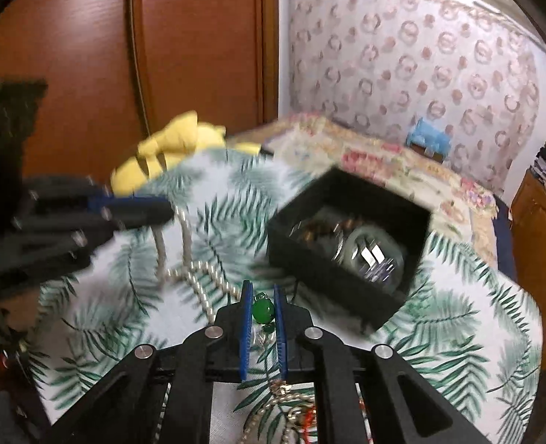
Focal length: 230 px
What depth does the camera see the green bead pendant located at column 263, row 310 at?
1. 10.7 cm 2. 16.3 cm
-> 1.
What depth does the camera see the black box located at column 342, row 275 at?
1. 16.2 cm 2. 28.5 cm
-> 1.
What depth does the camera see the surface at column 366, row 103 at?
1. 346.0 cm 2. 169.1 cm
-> 2.
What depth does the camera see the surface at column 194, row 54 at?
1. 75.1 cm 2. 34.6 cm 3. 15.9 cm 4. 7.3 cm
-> 1.
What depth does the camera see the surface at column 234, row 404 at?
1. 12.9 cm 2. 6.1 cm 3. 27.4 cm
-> 1.
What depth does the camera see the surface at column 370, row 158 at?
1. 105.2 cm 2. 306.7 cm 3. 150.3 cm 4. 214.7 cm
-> 1.
